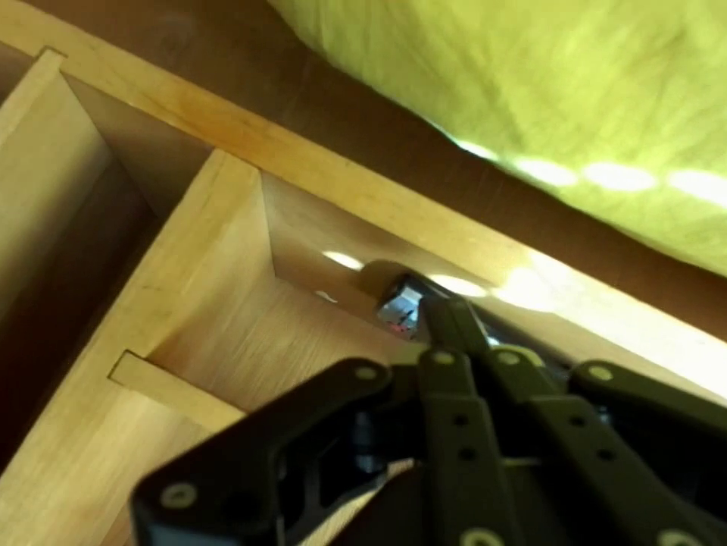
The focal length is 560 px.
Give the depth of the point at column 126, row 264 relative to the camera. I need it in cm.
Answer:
Looks like 31.8 cm.
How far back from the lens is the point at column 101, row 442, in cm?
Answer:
17.0 cm or so.
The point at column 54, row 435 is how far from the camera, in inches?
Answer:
6.3 in, roughly.
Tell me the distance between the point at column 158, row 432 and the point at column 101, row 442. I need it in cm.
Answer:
I'd say 6.5 cm.
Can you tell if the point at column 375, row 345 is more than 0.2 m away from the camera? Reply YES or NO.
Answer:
YES
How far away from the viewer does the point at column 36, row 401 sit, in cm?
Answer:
It's 28.9 cm away.
